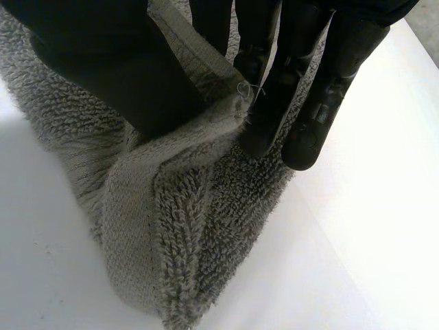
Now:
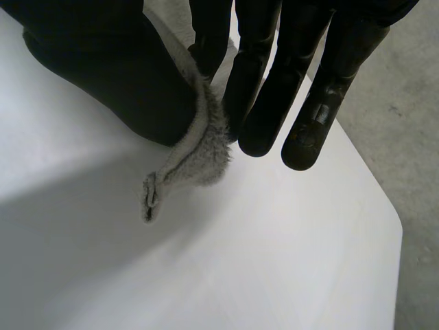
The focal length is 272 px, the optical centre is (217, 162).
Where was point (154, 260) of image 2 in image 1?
[280, 218]
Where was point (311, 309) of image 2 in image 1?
out of view
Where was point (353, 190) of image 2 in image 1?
out of view
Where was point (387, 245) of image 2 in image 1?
out of view
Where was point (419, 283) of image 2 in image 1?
out of view
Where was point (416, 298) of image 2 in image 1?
out of view
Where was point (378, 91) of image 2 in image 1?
out of view
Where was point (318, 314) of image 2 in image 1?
out of view
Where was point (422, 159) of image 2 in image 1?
out of view
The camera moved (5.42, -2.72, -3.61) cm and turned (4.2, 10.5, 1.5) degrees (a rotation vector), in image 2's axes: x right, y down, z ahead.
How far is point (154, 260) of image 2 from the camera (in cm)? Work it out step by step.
In image 1: (280, 218)
Lens distortion: small
With the camera's turn undone = (280, 218) rotated by (-4.2, -10.5, -1.5) degrees = (231, 236)
Shift in x = 231 - 154 = 77 px
Pixels from centre = 231 - 217 = 14 px
Depth = (focal length * move right - pixels from centre * move ahead) / shift = (272 * 5.42 - 14 * (-3.61)) / 77 = (1474.24 - (-50.54)) / 77 = 1524.78 / 77 = 19.8 cm
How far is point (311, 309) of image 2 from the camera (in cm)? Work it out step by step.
In image 1: out of view, so can't triangulate
Estimated depth ~ 27.9 cm
